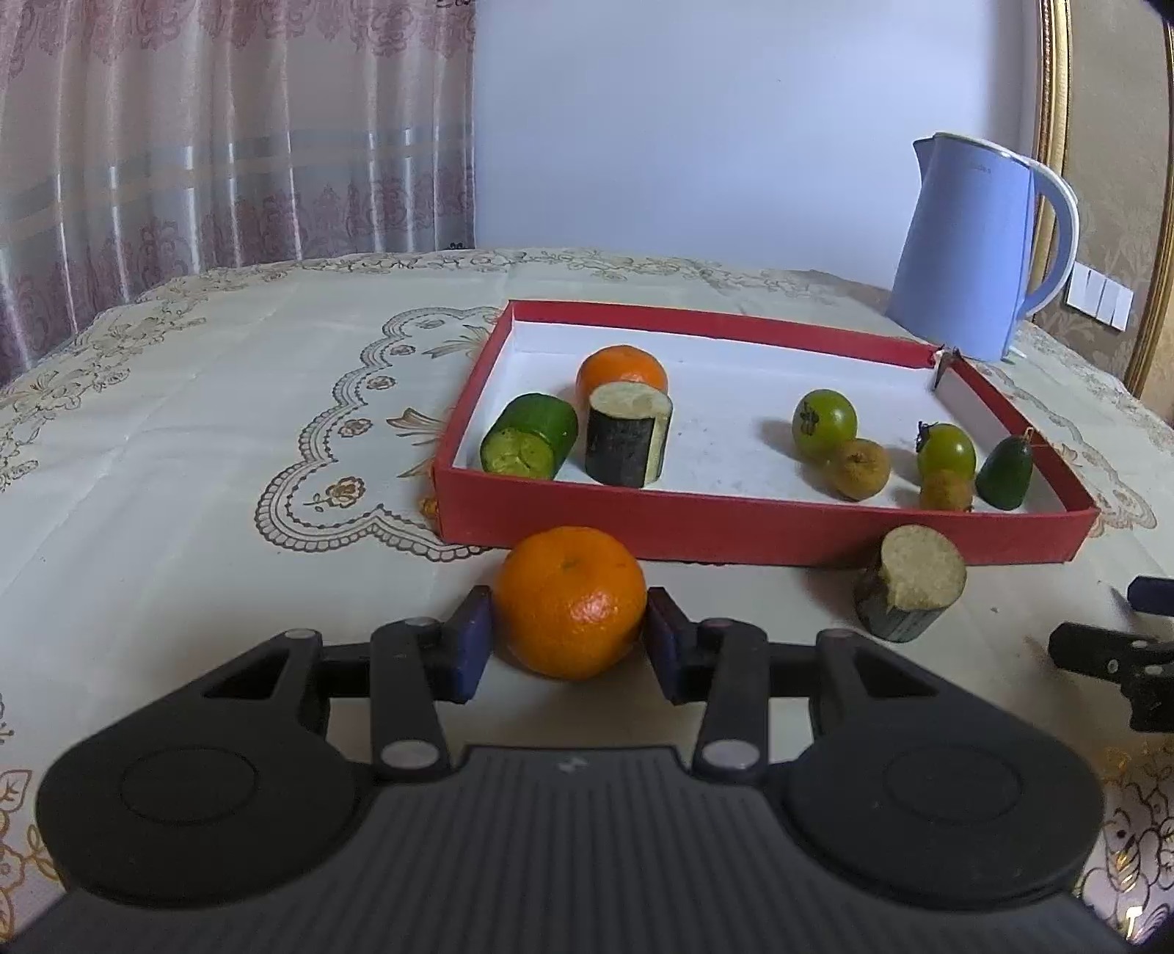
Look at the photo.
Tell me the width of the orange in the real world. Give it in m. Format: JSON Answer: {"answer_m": 0.039}
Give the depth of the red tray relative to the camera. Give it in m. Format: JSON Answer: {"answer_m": 0.181}
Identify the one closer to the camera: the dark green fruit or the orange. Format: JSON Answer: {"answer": "orange"}
